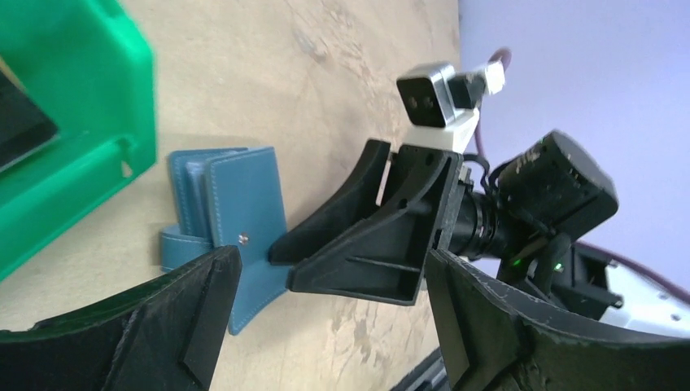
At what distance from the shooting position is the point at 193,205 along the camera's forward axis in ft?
0.659

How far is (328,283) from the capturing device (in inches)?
8.23

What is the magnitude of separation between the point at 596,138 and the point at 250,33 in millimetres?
629

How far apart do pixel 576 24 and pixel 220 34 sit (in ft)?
2.282

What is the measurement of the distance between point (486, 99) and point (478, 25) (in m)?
0.171

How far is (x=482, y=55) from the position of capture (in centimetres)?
74.5

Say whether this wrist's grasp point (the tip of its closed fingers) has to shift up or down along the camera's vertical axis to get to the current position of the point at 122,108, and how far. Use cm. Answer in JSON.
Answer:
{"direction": "up", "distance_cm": 5.7}

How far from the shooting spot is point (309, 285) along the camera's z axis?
20.3cm

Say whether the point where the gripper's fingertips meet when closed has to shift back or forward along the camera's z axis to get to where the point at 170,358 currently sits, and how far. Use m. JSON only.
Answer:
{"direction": "back", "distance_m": 0.059}

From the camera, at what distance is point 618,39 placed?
610 millimetres

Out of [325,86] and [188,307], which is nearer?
[188,307]

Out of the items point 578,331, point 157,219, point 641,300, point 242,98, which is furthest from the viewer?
point 641,300

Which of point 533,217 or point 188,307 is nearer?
point 188,307

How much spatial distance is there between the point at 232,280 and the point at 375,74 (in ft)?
1.098

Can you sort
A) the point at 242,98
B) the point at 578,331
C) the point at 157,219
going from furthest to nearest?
the point at 242,98, the point at 157,219, the point at 578,331

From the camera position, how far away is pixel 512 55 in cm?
70.4

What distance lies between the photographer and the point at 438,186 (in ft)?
0.721

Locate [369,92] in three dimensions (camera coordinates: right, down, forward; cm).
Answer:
(2.1, -12.0, 39.7)

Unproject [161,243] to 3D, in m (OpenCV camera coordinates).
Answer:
(-0.104, 0.025, 0.190)

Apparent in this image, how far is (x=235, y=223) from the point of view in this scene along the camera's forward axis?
20.3cm

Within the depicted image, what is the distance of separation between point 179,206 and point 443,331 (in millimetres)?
158

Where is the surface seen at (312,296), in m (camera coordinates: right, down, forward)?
(-0.033, 0.084, 0.301)

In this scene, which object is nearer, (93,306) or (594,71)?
(93,306)

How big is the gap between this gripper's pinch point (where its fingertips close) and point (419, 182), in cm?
9.2

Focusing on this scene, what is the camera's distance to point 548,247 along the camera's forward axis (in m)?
0.265

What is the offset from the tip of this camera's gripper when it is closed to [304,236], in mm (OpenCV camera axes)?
(-24, 3, 99)

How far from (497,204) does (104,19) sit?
0.260 metres
